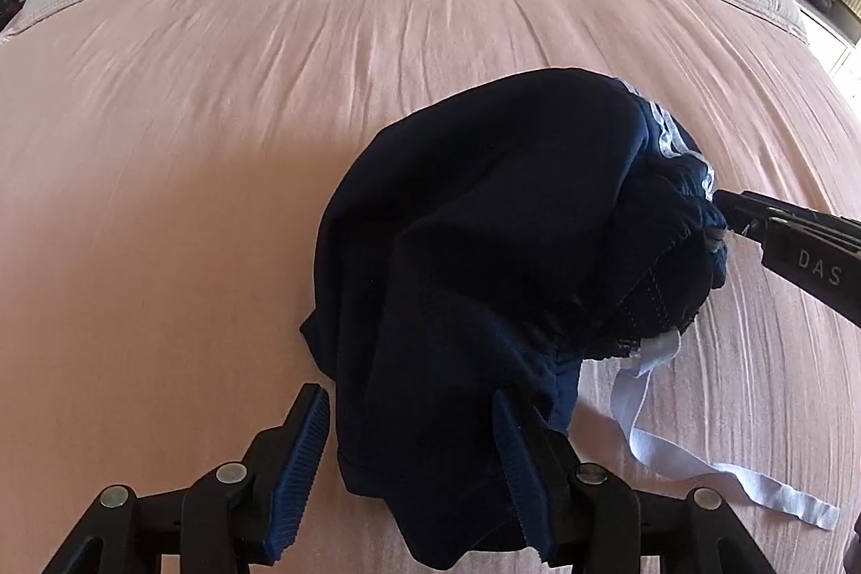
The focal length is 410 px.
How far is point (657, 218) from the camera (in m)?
0.110
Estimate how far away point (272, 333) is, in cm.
17.1
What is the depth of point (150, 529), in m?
0.061
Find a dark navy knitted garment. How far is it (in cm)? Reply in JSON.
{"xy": [532, 225], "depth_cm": 11.8}
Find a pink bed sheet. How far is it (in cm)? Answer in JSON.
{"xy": [147, 152], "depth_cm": 21.4}
